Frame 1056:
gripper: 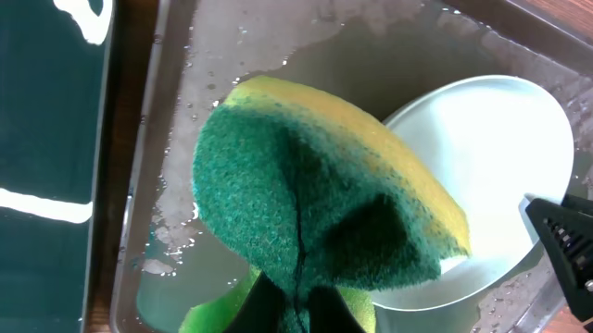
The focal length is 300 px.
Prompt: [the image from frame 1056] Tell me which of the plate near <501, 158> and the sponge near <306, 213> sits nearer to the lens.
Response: sponge

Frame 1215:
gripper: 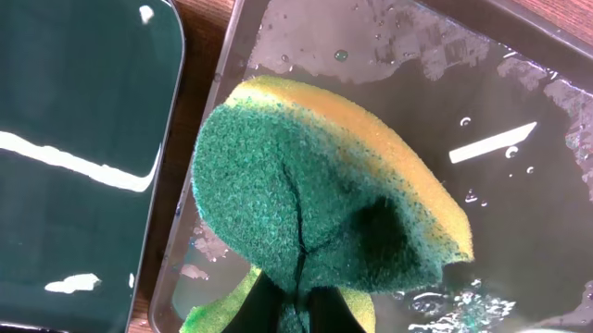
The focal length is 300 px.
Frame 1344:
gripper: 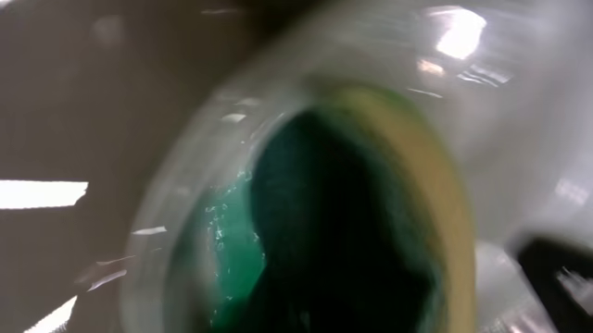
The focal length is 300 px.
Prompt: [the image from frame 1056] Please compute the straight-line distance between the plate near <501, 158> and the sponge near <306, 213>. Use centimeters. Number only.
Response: 21.3

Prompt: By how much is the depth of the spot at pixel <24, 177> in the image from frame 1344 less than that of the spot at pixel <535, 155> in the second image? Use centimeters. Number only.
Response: 12.9

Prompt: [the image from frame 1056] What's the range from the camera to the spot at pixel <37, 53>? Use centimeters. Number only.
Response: 14.2

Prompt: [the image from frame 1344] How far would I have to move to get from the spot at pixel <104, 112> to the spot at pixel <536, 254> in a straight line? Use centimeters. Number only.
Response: 18.9

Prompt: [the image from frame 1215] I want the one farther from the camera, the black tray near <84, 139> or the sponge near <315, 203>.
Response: black tray

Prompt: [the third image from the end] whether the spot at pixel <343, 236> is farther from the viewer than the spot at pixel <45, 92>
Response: No

